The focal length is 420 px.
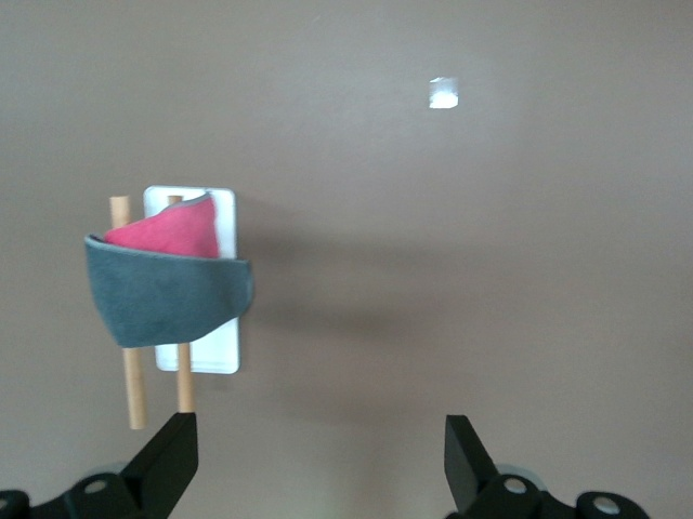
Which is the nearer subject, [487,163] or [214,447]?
[487,163]

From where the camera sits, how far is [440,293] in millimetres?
524

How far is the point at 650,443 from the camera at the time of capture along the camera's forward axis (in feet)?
1.87

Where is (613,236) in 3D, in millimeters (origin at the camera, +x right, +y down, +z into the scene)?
(318, -34, 503)

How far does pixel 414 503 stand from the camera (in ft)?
1.97

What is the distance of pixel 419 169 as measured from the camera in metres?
0.49

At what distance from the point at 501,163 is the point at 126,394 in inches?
22.45

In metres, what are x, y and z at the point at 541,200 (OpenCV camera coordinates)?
(0.227, -0.075, 0.495)

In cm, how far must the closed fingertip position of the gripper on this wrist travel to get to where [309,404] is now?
42.4

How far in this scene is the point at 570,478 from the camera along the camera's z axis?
1.918 ft

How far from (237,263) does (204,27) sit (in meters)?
0.26

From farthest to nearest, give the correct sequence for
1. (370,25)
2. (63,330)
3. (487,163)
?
(63,330), (487,163), (370,25)

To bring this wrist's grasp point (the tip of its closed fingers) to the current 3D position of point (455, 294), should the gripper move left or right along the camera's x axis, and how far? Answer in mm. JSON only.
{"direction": "right", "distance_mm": 142}

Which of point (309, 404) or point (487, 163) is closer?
point (487, 163)

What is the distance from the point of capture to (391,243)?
511 mm

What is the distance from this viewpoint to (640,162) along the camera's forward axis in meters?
0.48

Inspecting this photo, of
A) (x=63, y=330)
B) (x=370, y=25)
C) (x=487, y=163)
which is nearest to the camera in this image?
(x=370, y=25)

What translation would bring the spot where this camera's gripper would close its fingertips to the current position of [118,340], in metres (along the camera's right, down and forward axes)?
(-0.212, 0.011, 0.236)

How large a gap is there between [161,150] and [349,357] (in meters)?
0.34

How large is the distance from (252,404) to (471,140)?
439mm

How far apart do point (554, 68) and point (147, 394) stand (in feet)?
2.12

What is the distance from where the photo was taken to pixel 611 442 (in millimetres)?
570

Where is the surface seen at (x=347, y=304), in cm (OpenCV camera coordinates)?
(-0.4, 5.1, 53.0)

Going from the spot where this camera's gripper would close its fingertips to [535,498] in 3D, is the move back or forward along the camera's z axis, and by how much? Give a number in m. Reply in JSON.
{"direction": "back", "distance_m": 0.065}

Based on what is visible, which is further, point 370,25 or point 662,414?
point 662,414

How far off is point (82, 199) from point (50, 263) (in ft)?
0.32

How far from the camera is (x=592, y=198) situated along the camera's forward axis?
493mm
